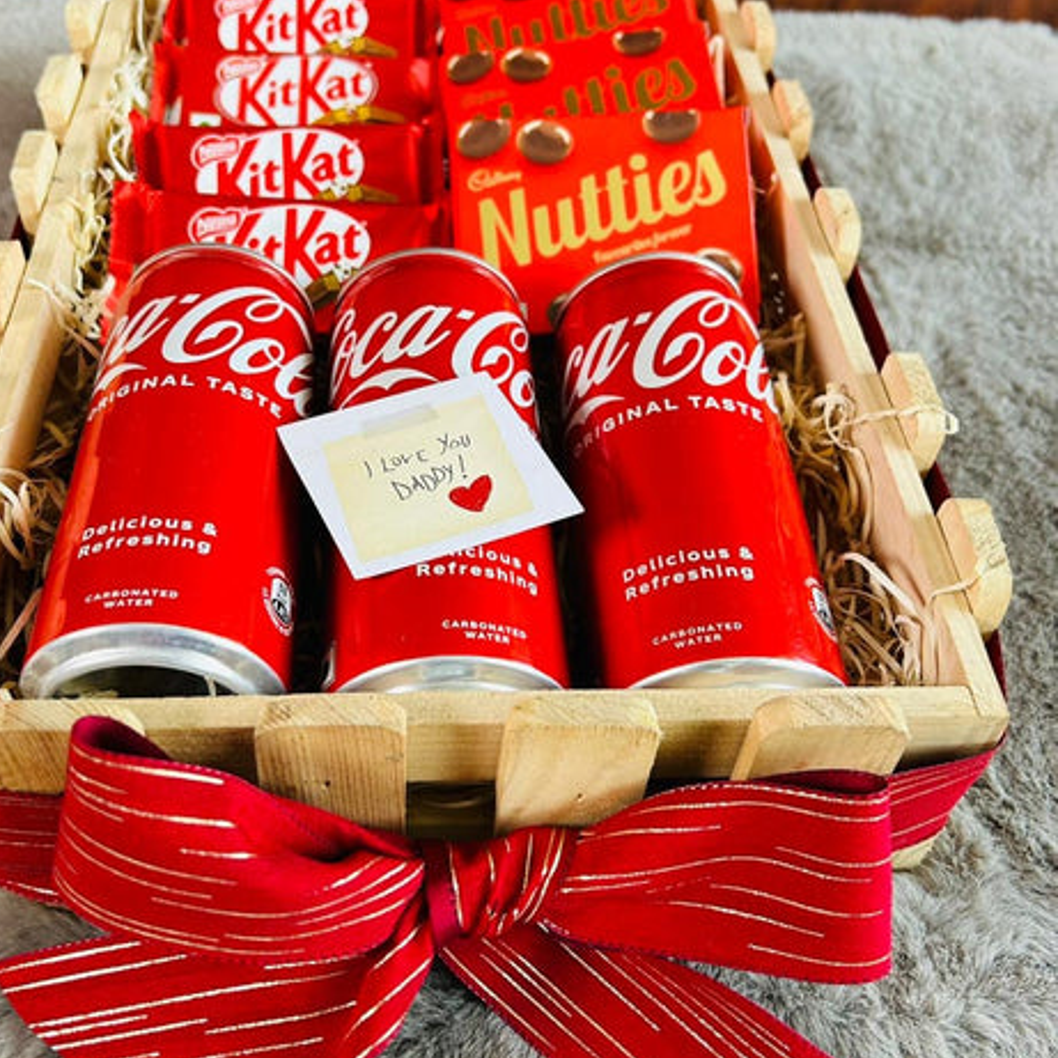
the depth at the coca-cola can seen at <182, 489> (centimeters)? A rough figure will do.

49 cm

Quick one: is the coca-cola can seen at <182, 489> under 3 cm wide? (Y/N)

N

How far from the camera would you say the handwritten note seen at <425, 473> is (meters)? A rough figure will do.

0.51 m

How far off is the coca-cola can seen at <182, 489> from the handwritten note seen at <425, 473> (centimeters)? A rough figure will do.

6 cm

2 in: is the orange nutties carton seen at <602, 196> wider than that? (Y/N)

Y

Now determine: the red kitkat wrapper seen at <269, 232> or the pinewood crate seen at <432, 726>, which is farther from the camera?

the red kitkat wrapper

